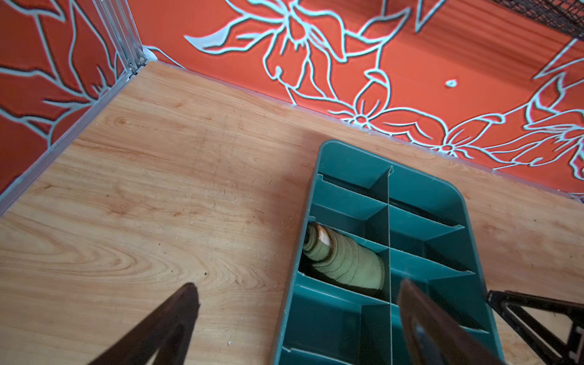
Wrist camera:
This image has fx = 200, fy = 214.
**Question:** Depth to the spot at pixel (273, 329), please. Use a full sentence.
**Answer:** Seen from the camera, the spot at pixel (273, 329) lies at a depth of 248 millimetres.

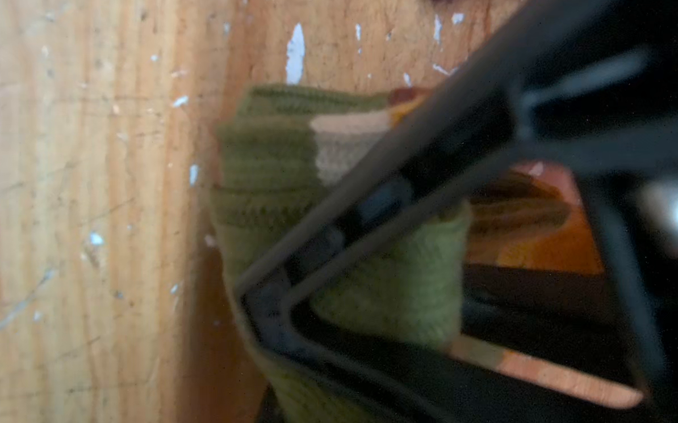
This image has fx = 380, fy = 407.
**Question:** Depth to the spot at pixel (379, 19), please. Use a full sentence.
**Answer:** Seen from the camera, the spot at pixel (379, 19) lies at a depth of 98 millimetres.

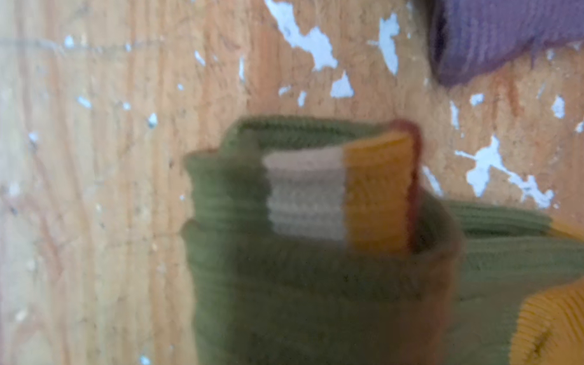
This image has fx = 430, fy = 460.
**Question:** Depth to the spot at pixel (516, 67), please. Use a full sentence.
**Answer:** Seen from the camera, the spot at pixel (516, 67) lies at a depth of 130 millimetres.

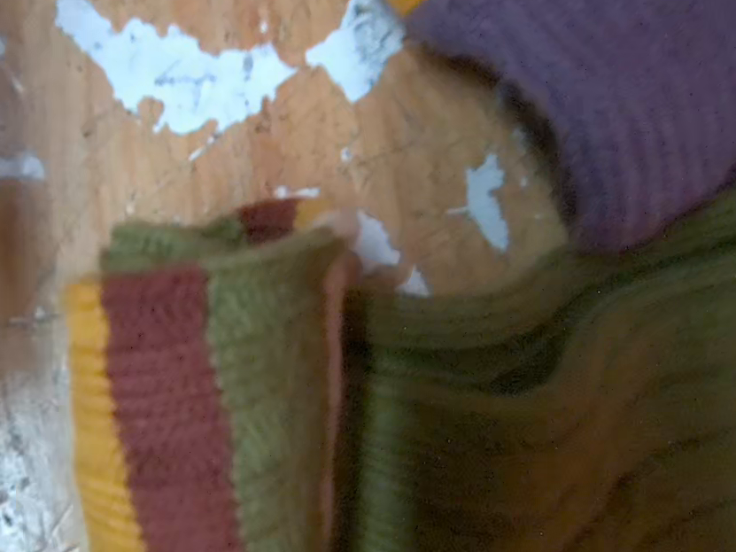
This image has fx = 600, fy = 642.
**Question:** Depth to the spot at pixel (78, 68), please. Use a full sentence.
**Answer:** Seen from the camera, the spot at pixel (78, 68) lies at a depth of 92 millimetres.

